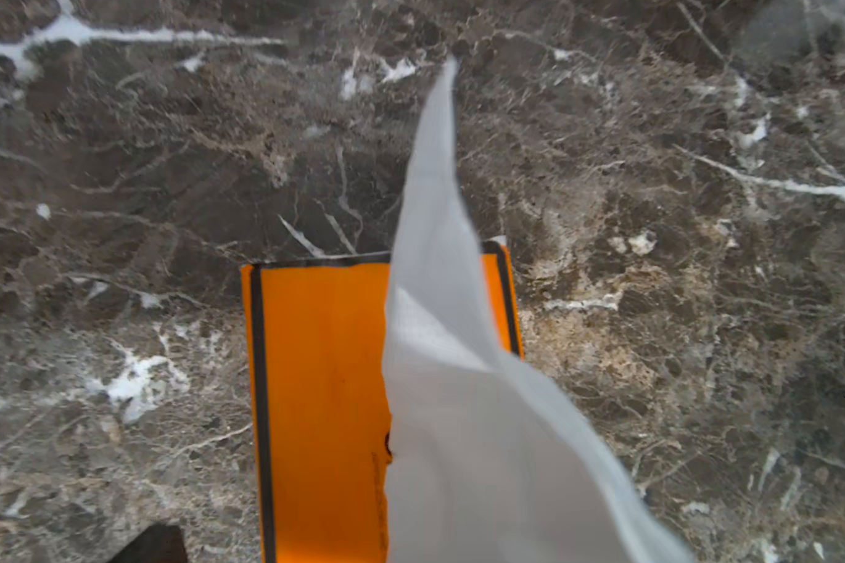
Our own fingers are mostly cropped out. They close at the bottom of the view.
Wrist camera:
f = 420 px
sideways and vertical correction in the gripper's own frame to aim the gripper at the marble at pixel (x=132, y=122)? Shift 12.2 cm left and 7.2 cm up.
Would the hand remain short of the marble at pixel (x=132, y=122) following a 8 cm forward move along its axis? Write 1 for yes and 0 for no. 1
